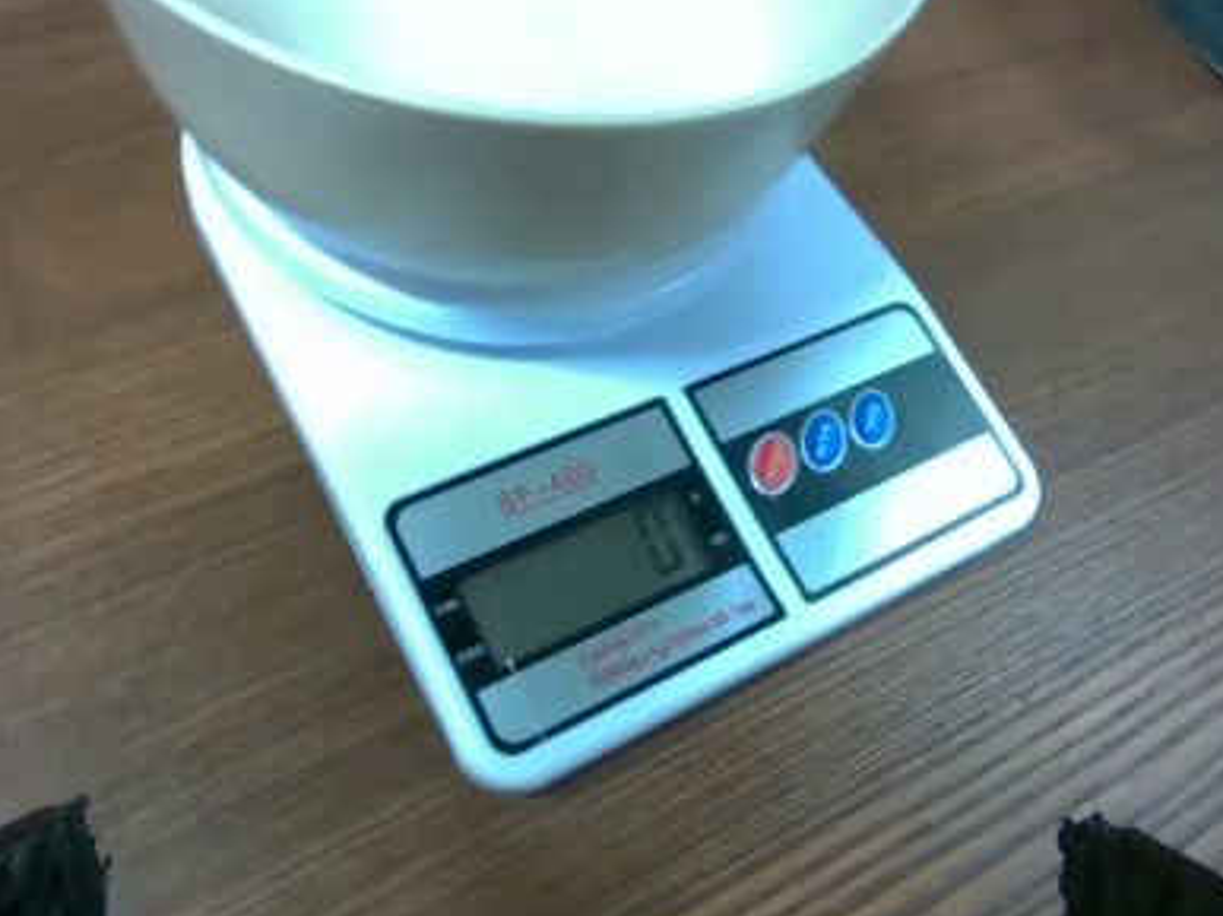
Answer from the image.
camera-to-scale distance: 22.1 centimetres.
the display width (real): 1.9 centimetres.
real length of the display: 5.2 centimetres.
